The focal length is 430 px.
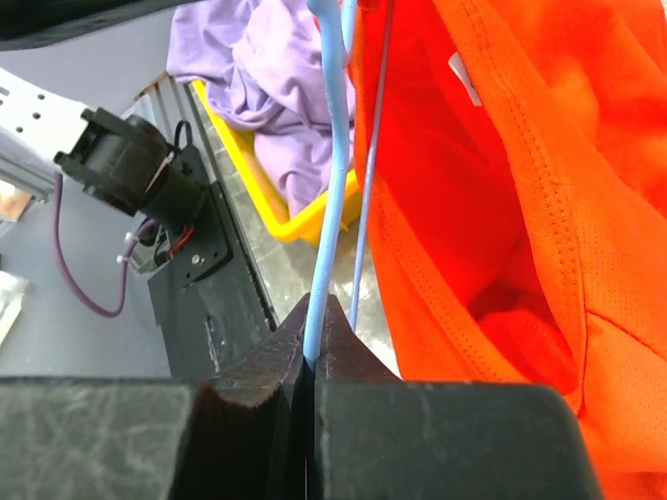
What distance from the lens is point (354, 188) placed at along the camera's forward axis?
352 millimetres

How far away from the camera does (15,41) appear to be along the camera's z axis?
0.368 ft

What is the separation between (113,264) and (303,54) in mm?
357

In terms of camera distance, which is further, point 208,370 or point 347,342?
point 208,370

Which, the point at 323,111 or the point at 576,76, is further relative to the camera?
the point at 323,111

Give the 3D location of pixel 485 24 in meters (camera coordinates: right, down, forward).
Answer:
(0.056, -0.083, 0.157)

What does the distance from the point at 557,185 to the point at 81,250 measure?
623 mm

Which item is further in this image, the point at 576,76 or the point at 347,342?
the point at 576,76

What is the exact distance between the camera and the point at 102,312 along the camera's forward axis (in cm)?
43.5

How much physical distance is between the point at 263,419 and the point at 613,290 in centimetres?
16.6

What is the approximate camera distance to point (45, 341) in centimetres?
55.8

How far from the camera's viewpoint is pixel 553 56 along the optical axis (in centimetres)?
25.7

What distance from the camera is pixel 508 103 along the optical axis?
0.521 feet

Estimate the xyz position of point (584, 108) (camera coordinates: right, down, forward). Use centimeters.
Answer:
(15.2, -8.6, 26.0)

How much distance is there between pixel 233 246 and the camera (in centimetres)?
46.2

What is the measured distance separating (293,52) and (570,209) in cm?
32.6

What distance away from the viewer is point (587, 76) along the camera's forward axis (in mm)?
265

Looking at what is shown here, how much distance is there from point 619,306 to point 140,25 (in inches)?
27.29

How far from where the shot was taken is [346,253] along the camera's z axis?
39.4 centimetres

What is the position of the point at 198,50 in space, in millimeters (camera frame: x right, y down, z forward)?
(-162, -240, 515)

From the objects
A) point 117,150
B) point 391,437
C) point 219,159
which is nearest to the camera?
point 391,437

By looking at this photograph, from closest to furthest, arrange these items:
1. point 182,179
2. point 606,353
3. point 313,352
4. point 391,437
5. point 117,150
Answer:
point 391,437 < point 313,352 < point 606,353 < point 117,150 < point 182,179

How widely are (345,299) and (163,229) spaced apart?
10.43 inches
